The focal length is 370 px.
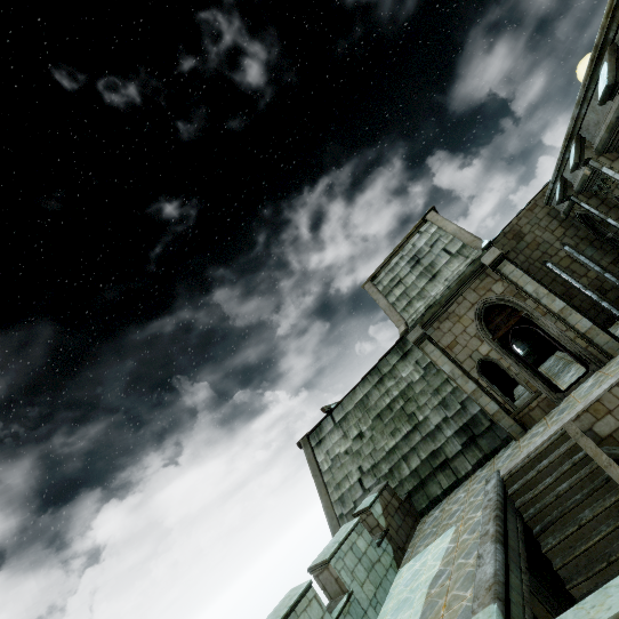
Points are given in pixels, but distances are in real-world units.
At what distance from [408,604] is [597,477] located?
517 centimetres

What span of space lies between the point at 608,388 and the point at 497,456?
4.45 metres

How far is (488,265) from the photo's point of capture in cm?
1239

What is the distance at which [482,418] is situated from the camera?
1353cm

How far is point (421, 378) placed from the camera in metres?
16.1

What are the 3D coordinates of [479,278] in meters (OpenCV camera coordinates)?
(6.08, -1.15, 12.87)

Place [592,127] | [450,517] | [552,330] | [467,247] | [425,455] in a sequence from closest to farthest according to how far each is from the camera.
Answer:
[592,127], [450,517], [552,330], [467,247], [425,455]

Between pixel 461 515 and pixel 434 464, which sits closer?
pixel 461 515

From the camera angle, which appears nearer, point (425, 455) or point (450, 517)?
point (450, 517)

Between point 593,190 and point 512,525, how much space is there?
11.2 m

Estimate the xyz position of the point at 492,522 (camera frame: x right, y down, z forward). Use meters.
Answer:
(3.91, 4.47, 7.97)

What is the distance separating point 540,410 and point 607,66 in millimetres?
9506

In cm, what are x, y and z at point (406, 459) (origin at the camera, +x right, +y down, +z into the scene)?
(398, 602, 1513)

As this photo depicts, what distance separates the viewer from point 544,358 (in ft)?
68.5

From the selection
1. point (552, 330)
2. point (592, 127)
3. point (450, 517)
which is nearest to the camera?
point (592, 127)

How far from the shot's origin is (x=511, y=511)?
30.4 feet

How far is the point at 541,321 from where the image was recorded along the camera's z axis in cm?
1194

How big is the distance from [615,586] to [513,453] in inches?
311

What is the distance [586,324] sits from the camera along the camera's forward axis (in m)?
11.3

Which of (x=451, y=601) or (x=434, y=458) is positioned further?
(x=434, y=458)

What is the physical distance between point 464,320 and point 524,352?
10878 millimetres

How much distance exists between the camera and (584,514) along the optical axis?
8.41 metres

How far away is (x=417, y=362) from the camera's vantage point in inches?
652
